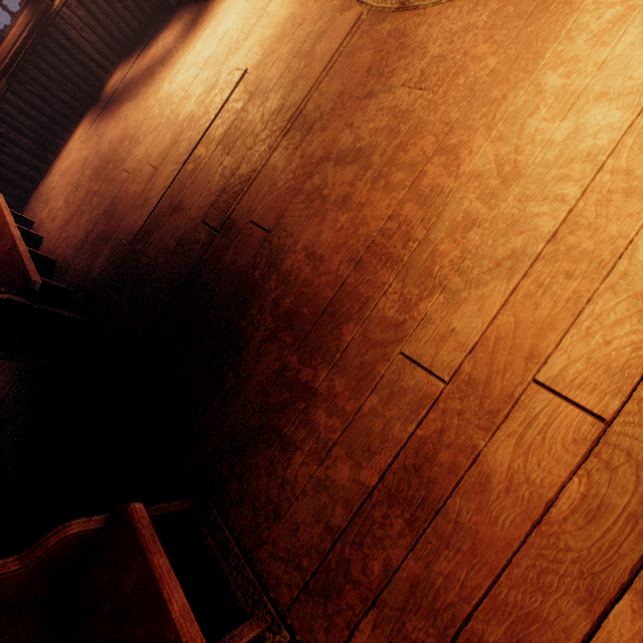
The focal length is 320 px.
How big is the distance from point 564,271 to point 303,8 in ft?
10.7

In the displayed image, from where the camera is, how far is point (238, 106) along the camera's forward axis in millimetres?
2904

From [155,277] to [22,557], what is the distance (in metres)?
1.96

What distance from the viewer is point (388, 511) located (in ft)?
4.33

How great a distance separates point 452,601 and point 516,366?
34.6 inches

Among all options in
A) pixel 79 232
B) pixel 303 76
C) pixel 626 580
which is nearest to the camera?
pixel 626 580

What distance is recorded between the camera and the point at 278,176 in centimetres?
233

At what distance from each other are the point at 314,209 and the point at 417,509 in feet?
5.61

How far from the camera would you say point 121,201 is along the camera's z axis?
3461 millimetres

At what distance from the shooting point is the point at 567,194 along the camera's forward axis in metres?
1.37

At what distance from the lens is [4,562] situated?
1149 millimetres

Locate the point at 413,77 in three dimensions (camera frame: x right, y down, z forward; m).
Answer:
(0.57, -1.52, 2.00)

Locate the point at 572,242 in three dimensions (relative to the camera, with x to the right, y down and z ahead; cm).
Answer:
(102, -32, 131)

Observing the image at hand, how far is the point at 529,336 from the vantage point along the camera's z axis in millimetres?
1276

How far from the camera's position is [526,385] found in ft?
4.04

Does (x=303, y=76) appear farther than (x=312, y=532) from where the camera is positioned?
Yes

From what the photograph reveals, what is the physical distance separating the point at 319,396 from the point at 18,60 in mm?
6304

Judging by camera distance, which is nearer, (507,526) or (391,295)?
(507,526)

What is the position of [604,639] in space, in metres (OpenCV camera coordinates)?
(0.83, 0.93, 0.94)

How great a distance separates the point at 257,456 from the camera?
169 centimetres

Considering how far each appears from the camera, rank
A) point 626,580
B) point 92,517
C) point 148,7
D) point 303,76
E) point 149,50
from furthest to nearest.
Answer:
point 148,7 > point 149,50 > point 303,76 > point 92,517 > point 626,580

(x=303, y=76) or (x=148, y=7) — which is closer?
(x=303, y=76)

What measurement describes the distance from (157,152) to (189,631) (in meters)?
3.90
